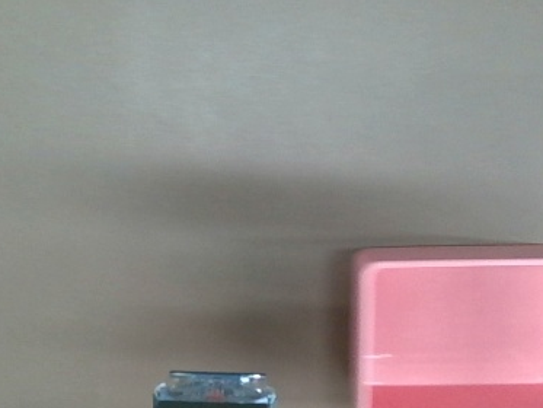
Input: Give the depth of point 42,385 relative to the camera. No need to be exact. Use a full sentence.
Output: The distance between the lens and point 42,385 is 36 cm.
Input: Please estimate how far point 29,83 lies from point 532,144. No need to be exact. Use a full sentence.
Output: As the crow flies, point 29,83 to point 532,144 is 30 cm.
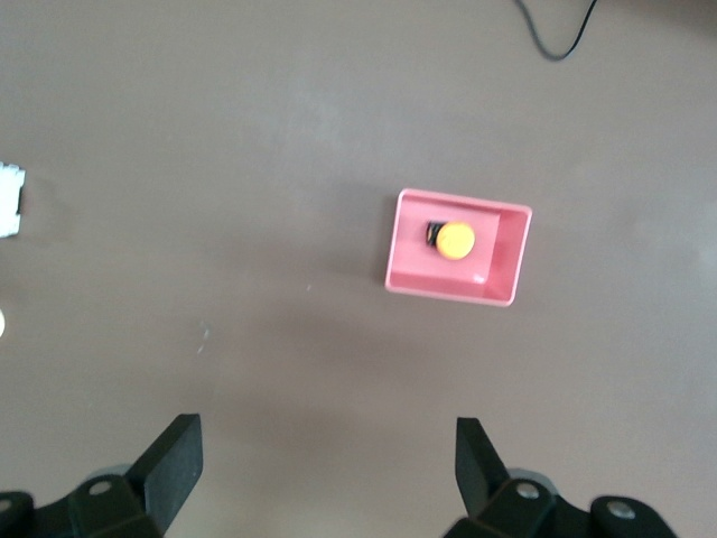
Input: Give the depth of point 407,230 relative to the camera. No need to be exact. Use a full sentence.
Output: The distance between the lens and point 407,230 is 53 cm.
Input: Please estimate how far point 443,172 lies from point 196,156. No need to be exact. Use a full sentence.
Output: As the crow flies, point 443,172 to point 196,156 is 29 cm.
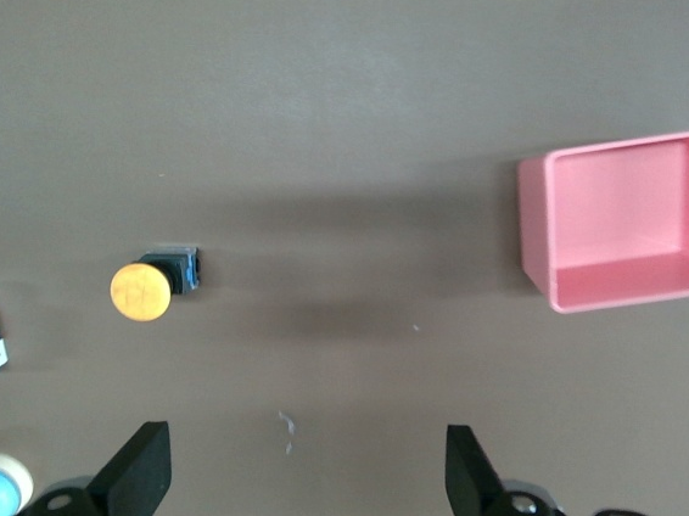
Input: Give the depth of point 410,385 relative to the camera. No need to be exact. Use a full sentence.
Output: The distance between the lens and point 410,385 is 41 cm.
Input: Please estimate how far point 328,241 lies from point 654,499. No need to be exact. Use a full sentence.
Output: As the crow flies, point 328,241 to point 654,499 is 39 cm.
